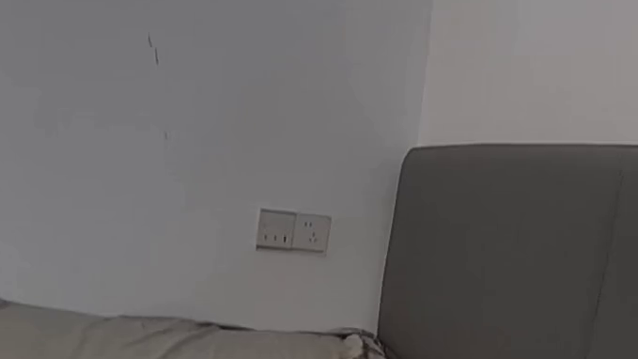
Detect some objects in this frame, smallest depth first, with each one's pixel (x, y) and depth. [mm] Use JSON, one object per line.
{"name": "white wall socket", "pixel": [275, 228], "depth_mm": 1293}
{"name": "white wall socket", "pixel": [310, 231], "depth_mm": 1306}

